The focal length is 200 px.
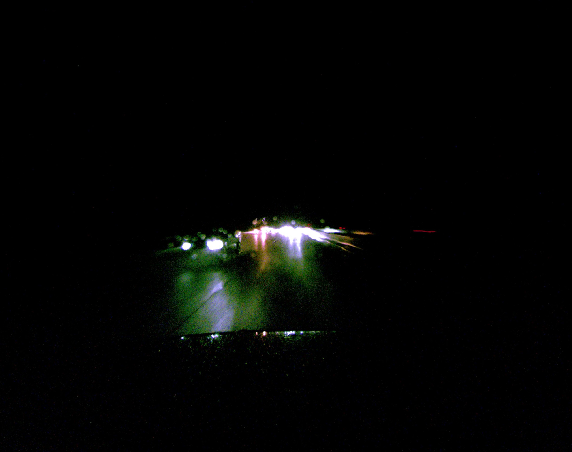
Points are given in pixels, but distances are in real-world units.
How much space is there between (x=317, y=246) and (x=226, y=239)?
26.5 ft

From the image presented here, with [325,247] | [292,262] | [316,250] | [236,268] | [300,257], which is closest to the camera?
[236,268]

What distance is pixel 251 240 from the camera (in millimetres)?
24893

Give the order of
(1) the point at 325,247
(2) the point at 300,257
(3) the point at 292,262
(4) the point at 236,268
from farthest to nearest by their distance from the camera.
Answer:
(1) the point at 325,247 > (2) the point at 300,257 > (3) the point at 292,262 > (4) the point at 236,268

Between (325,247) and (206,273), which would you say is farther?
(325,247)

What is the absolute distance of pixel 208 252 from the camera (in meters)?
8.68

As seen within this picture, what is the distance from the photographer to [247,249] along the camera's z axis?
15263mm

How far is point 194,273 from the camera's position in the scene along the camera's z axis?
314 inches

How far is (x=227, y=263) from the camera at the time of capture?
9.37 m

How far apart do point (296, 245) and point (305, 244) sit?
0.72m

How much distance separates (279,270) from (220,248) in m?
3.03

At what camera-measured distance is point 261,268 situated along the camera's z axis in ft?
26.5

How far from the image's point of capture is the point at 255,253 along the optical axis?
1297 cm

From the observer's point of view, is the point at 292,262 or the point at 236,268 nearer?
the point at 236,268

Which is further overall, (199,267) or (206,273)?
(199,267)

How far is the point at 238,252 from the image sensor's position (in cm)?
1153

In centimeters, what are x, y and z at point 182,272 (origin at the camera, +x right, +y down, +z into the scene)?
(-415, 176, 793)

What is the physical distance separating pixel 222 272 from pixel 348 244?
281 inches

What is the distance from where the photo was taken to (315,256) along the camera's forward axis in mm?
10612

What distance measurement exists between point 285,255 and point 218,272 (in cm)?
435

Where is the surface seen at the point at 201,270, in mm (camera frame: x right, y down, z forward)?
(-3592, 1763, 8396)

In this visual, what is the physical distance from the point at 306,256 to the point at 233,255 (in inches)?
170

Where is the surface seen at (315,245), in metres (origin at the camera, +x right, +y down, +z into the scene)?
(2.45, 1.43, 17.05)
